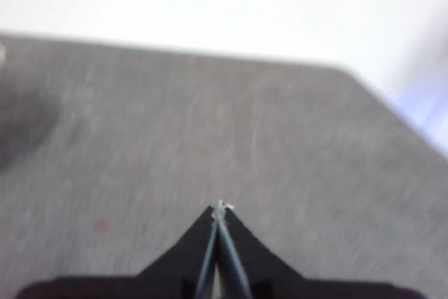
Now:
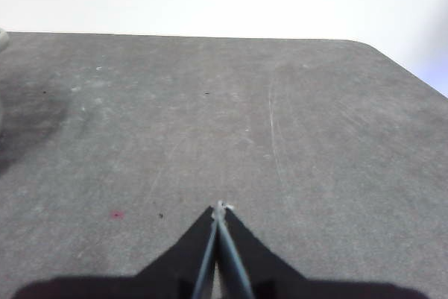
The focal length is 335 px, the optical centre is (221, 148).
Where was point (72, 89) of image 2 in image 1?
[62, 98]
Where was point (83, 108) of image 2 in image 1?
[72, 117]
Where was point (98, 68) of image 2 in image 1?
[88, 78]
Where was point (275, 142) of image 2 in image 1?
[256, 162]
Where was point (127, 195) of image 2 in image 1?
[114, 206]
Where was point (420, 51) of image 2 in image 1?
[396, 80]
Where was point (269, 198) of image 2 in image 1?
[248, 215]
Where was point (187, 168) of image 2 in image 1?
[172, 182]
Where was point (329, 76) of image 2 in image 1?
[311, 100]
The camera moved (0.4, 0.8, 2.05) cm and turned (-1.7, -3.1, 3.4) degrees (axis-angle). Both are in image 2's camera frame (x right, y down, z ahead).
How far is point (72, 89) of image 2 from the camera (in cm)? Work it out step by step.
Same point in image 1: (62, 98)
Lens distortion: small
Without the rotation = (62, 98) rotated by (1.7, 3.1, -3.4) degrees = (80, 98)
Disparity in y = 98 - 89 = 9 px, too small to triangulate
Estimated depth ≈ 47.7 cm
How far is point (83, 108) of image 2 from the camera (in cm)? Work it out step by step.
Same point in image 1: (72, 117)
Lens distortion: small
Without the rotation = (72, 117) rotated by (1.7, 3.1, -3.4) degrees = (91, 116)
Disparity in x = 91 - 83 = 8 px, too small to triangulate
Estimated depth ≈ 43.4 cm
